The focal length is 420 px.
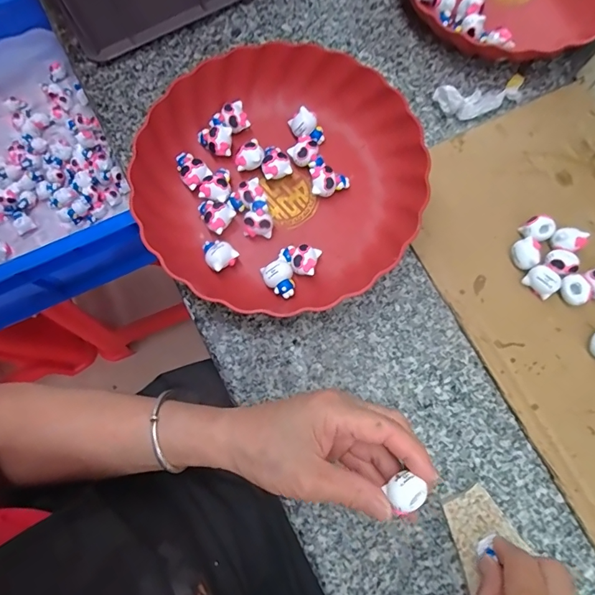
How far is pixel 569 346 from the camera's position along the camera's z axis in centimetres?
35.7

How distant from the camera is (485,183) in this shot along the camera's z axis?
39.7cm

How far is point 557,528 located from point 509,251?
22.6cm

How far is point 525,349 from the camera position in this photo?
1.166 feet

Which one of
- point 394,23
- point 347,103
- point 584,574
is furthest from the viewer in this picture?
point 394,23

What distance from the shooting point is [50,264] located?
1.745 ft

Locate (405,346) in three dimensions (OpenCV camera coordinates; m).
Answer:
(0.093, 0.042, 0.364)

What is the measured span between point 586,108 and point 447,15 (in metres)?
0.166

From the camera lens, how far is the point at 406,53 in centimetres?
43.5

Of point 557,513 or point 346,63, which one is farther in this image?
point 346,63

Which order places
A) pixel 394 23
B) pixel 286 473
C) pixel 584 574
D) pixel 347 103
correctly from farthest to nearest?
1. pixel 394 23
2. pixel 347 103
3. pixel 584 574
4. pixel 286 473

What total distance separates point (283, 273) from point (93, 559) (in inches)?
9.01

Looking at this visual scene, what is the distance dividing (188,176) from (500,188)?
28.8 centimetres

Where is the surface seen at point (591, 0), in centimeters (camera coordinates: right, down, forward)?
(30.1, -30.3, 43.3)

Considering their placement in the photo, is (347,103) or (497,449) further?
(347,103)

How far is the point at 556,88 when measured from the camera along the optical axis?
1.392 ft

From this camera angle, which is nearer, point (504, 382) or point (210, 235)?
point (504, 382)

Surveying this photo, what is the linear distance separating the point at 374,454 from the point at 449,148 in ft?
0.946

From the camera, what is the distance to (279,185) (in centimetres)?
40.0

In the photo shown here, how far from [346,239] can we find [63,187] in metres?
0.460

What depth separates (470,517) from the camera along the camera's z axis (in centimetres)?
32.4

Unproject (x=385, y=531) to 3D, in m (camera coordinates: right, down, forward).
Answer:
(0.068, 0.182, 0.329)

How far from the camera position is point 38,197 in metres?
0.617
